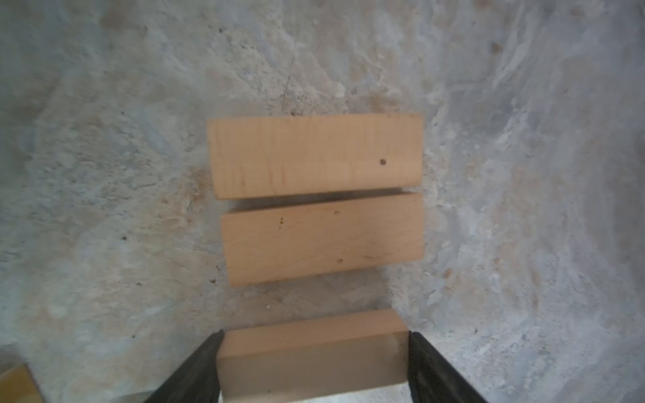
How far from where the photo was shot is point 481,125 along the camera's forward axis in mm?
100

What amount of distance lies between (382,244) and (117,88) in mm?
110

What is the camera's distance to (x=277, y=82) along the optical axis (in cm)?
8.7

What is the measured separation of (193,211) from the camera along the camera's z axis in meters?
0.090

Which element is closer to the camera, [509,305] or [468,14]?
[468,14]

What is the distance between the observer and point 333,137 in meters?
0.078

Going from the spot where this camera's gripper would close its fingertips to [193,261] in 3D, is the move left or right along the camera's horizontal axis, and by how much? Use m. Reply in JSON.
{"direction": "left", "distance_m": 0.047}

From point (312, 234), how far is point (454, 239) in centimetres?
7.1

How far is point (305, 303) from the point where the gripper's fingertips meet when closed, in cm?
1.5

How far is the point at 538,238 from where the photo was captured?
11.2cm

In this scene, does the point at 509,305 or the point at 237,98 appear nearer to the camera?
the point at 237,98

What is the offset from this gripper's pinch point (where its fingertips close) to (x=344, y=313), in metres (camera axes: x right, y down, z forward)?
(0.016, -0.008, 0.010)

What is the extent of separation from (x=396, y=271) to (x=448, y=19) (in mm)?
101

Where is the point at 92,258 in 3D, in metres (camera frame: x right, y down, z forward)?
(-0.085, 0.015, 0.087)

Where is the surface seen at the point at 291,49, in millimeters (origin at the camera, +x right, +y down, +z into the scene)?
(-8, -59, 86)

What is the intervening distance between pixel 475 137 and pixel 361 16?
0.068 metres

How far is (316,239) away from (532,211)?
0.109m

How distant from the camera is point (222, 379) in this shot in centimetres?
8.3

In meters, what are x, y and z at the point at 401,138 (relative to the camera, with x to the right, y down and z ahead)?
(0.032, -0.026, 0.081)

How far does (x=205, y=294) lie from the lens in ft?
0.311

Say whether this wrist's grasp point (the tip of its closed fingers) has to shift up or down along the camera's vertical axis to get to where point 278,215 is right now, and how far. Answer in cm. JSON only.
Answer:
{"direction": "up", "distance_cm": 5.0}

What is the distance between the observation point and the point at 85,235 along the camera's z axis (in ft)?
0.281

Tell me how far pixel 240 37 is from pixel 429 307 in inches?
5.35

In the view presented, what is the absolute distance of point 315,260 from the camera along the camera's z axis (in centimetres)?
8.4

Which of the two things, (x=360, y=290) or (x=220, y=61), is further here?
(x=360, y=290)
